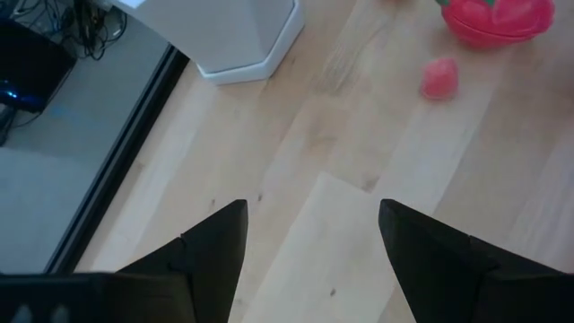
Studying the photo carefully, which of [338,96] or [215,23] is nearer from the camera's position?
[215,23]

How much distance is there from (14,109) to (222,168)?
2.556m

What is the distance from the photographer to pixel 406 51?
0.820 ft

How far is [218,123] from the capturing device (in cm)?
30.6

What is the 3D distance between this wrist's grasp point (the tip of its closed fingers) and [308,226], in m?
0.142

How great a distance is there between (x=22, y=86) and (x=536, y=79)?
2499 mm

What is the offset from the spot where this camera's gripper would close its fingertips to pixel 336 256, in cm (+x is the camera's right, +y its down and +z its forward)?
(2.8, 5.5, 12.4)

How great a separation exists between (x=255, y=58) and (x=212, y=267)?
0.768ft

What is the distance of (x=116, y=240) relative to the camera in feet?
1.055

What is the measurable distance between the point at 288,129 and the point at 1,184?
254.1 centimetres

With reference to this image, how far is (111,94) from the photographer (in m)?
1.697

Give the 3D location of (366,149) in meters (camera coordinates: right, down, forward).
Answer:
(0.065, -0.012, 0.244)

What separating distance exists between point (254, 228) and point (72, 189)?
72.28 inches

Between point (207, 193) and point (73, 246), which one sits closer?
point (207, 193)

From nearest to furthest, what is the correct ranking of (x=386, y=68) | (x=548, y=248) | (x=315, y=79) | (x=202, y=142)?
1. (x=548, y=248)
2. (x=386, y=68)
3. (x=315, y=79)
4. (x=202, y=142)

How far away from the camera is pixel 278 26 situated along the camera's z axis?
0.266 metres

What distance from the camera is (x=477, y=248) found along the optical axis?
6.6 cm

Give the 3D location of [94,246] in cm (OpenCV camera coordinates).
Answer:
(-22.5, 9.5, 33.2)

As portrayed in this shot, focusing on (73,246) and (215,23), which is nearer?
(215,23)

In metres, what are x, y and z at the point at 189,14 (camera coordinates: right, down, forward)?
(-0.072, -0.107, 0.207)

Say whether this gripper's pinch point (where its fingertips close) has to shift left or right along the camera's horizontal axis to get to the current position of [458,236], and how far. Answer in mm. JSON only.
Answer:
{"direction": "right", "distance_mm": 33}

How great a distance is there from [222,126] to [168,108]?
3.31 inches

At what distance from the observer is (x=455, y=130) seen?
0.729 ft

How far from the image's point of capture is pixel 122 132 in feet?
1.085

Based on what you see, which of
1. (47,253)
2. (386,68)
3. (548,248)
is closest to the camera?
(548,248)

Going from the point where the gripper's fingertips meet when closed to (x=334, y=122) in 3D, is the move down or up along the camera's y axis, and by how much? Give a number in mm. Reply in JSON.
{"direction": "up", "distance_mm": 56}

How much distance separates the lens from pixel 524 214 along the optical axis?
0.195m
